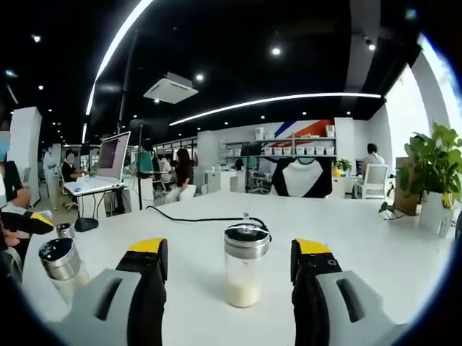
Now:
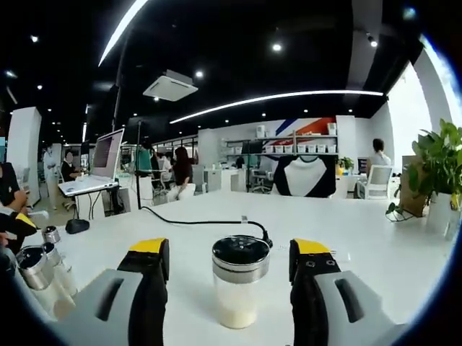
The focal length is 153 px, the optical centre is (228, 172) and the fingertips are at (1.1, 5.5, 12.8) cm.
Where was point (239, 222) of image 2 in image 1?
[241, 218]
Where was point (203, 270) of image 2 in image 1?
[209, 263]
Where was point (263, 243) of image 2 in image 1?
[265, 232]
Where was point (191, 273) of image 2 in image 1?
[199, 264]
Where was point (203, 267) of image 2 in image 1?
[208, 260]
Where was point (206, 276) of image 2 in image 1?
[211, 267]
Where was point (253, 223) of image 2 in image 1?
[254, 219]
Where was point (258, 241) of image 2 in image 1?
[260, 230]
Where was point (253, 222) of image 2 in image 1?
[254, 218]
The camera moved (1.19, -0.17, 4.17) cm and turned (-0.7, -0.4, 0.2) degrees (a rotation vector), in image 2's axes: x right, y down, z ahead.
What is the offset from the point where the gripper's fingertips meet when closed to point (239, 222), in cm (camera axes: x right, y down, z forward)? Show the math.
Match in image 1: (241, 218)
Lens distortion: small
Corrected for the turn = (241, 218) rotated by (0.7, 0.4, -0.2) degrees = (242, 216)
Parallax in y = 216 - 222 = -6 px, too small to triangulate
Depth ~ 35.4 cm
Right of the camera ~ 2.5 cm
Down from the camera ~ 12.1 cm
From the fingertips = (right, down, depth) - fingertips = (2.5, 12.1, 35.4) - (1.1, 5.5, 12.8) = (1.4, 6.6, 22.6) cm
Between the fingers? no
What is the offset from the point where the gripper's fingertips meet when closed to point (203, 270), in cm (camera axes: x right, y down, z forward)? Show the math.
Match in image 1: (209, 263)
Lens distortion: too large to triangulate
Depth ~ 23.9 cm
Right of the camera ~ -4.6 cm
Down from the camera ~ 18.3 cm
From the fingertips = (right, down, depth) - fingertips = (-4.6, 18.3, 23.9) - (1.1, 5.5, 12.8) = (-5.7, 12.8, 11.1) cm
Between the fingers? no
